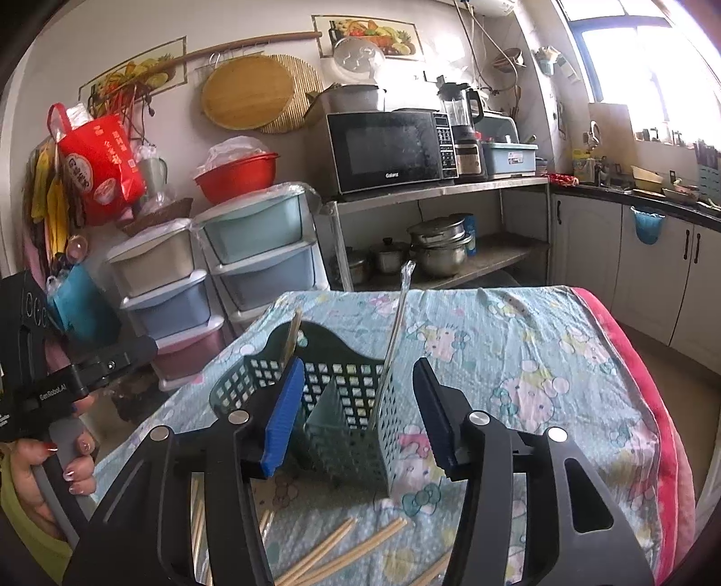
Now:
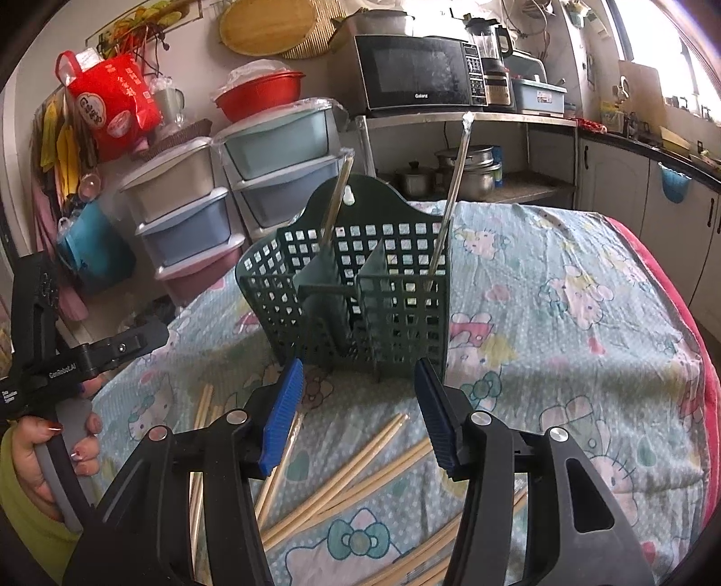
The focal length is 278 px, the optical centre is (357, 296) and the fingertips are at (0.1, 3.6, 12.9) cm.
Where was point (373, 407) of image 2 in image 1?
[330, 510]
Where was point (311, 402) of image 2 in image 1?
[280, 503]
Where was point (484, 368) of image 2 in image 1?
[426, 480]
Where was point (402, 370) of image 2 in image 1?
[355, 480]
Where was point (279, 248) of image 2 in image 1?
[247, 372]
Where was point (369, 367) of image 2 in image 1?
[327, 478]
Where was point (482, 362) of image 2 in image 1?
[425, 474]
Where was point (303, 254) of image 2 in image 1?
[268, 378]
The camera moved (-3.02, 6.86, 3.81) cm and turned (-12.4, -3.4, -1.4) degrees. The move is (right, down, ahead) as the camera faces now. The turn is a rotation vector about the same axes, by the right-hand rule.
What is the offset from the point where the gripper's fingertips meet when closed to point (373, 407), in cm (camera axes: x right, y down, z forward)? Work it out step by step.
Same point in image 1: (330, 510)
Lens distortion: too large to triangulate
Estimated depth ≈ 21.5 cm
Right of the camera ≈ 1.3 cm
Down from the camera ≈ 9.1 cm
Offset = (right, down, depth) - fingertips = (1.3, 9.1, 21.5) - (0.1, 3.6, 12.9) = (1.2, 5.5, 8.6) cm
If I closed now, would that point be between the fingertips? no
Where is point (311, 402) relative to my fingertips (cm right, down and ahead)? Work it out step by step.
Same point in image 1: (280, 503)
Lens distortion: too large to triangulate
Estimated depth ≈ 23.0 cm
Right of the camera ≈ -4.1 cm
Down from the camera ≈ 9.4 cm
Offset = (right, down, depth) - fingertips = (-4.1, 9.4, 23.0) - (0.1, 3.6, 12.9) = (-4.2, 5.8, 10.1) cm
If I closed now, would that point be between the fingertips? no
